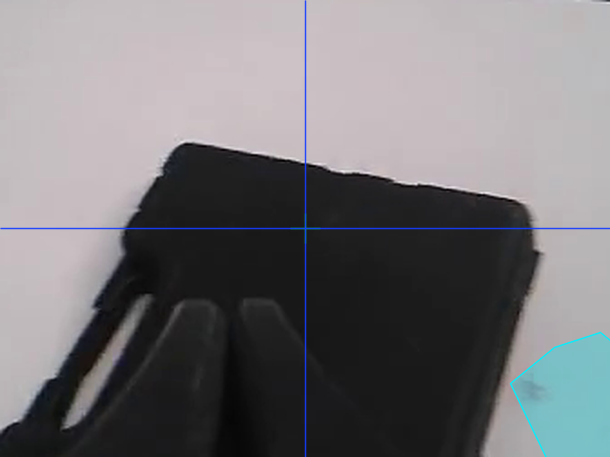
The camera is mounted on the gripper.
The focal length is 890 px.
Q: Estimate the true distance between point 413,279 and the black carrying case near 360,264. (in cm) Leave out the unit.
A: 2.7
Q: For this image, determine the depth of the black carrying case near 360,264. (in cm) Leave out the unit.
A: 45.5
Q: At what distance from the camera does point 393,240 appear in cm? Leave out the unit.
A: 46.1
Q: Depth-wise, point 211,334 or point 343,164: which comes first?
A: point 211,334
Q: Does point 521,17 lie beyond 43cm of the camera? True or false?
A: true
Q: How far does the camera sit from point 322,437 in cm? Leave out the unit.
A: 8.2
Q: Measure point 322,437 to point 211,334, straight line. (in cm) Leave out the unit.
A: 2.6
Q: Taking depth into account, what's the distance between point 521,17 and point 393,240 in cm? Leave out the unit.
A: 24.9
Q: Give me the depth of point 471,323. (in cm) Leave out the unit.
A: 42.8
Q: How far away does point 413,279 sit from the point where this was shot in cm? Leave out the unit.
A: 44.5
